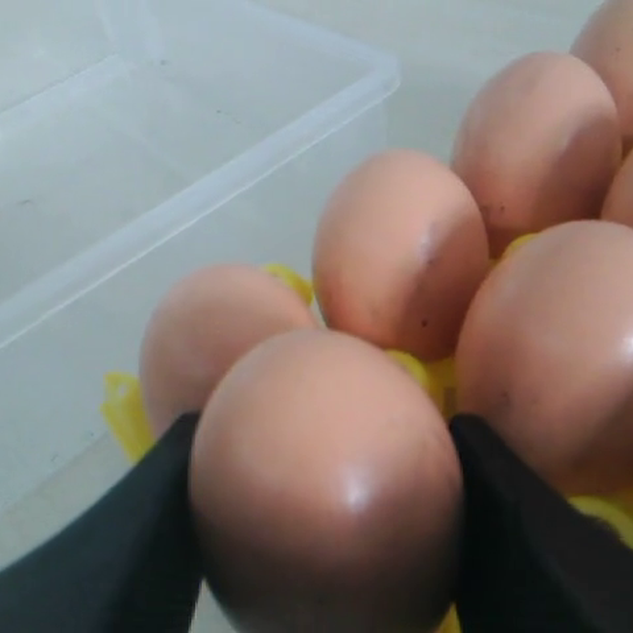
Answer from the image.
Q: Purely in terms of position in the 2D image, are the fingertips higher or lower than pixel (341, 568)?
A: Higher.
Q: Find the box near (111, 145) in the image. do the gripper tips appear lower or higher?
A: Lower.
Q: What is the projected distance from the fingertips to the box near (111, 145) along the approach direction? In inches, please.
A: 8.6 inches.
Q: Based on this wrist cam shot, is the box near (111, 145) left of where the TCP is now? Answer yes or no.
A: Yes.
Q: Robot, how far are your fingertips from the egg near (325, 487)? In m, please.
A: 0.035 meters.
